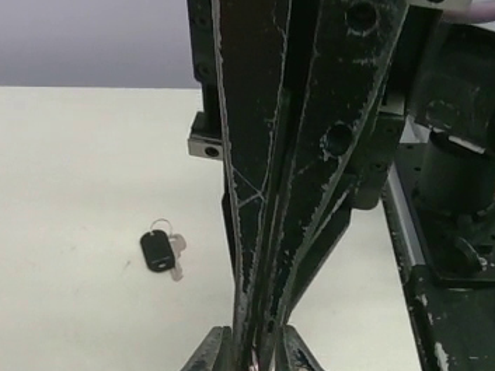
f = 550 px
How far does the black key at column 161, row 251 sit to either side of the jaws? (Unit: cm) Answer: left by 7.2
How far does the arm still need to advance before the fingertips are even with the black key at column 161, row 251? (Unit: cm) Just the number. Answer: 19.7
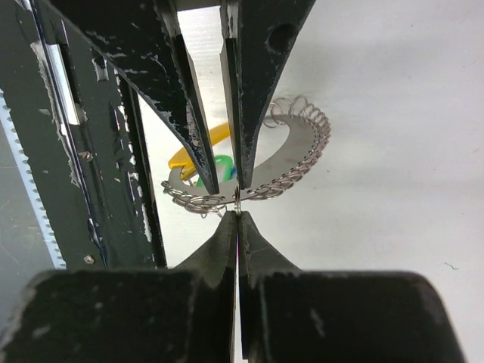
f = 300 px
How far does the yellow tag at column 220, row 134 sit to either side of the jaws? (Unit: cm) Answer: left by 1.6
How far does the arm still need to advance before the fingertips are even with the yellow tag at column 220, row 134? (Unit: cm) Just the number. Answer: 11.3
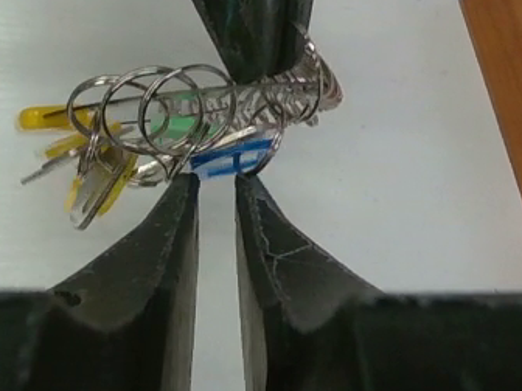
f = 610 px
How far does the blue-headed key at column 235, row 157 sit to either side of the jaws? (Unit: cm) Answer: right by 0.4
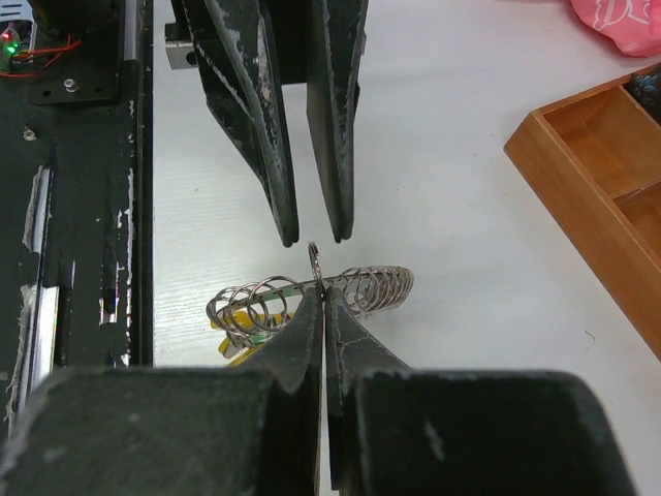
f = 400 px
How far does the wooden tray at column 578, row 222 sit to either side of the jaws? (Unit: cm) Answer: right by 19.2
